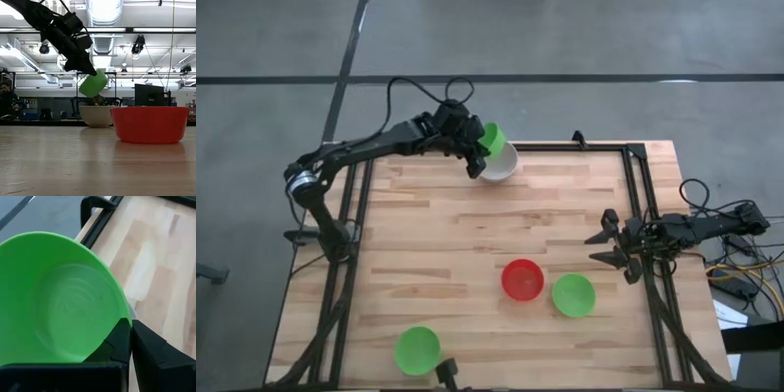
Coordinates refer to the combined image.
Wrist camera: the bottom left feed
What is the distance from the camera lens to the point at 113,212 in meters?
0.42

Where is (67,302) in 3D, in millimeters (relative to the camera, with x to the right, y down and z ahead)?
(-24, 7, 143)

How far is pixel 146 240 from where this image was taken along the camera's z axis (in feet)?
1.28

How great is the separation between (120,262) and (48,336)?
0.818 feet

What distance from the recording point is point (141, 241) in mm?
386

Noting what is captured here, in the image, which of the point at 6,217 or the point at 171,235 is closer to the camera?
the point at 171,235

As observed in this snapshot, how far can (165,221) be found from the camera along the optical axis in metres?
0.42

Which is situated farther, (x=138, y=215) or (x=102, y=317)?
(x=138, y=215)

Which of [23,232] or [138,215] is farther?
[23,232]

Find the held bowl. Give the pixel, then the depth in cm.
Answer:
(47, 299), 15.1 cm

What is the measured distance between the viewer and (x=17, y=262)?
130mm

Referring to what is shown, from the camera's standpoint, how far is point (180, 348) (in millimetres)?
277

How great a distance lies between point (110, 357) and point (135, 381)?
22.8cm

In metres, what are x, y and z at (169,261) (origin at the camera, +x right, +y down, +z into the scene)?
(0.153, -0.070, 0.363)

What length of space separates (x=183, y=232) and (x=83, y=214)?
0.24 m

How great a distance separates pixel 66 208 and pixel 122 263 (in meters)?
1.62

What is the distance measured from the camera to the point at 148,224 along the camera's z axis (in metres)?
0.41

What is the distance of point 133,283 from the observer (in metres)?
0.34
